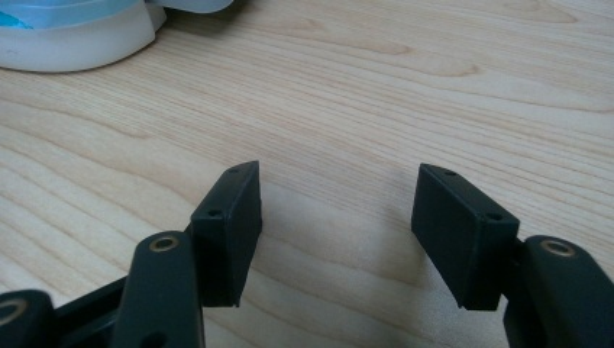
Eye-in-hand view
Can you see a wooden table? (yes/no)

yes

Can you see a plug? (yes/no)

no

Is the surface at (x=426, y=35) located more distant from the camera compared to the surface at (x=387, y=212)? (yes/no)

yes

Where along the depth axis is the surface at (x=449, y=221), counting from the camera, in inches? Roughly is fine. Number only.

3

